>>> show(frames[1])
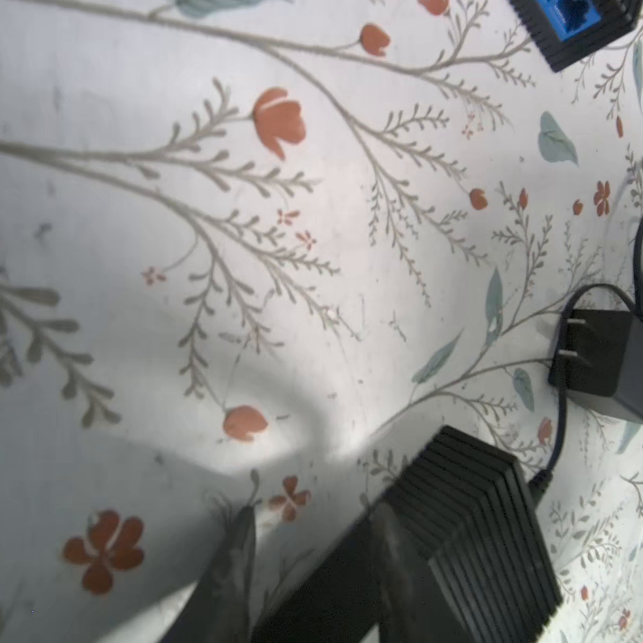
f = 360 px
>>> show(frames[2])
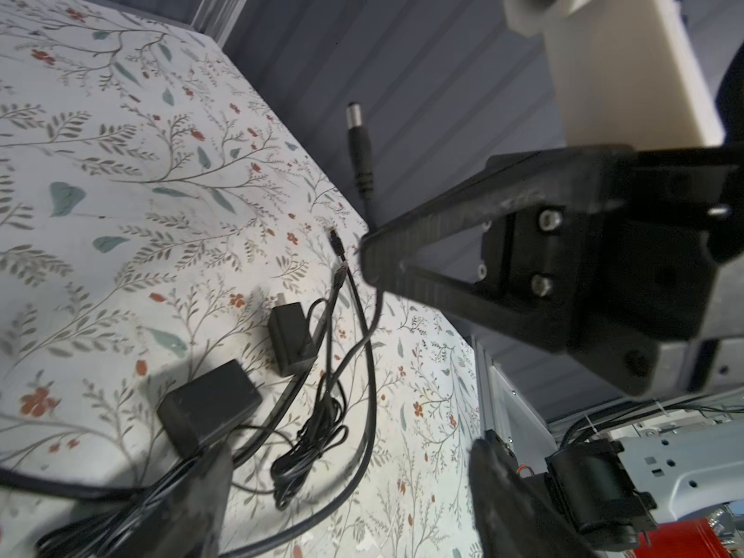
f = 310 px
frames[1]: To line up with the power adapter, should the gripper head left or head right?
right
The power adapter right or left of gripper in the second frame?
left
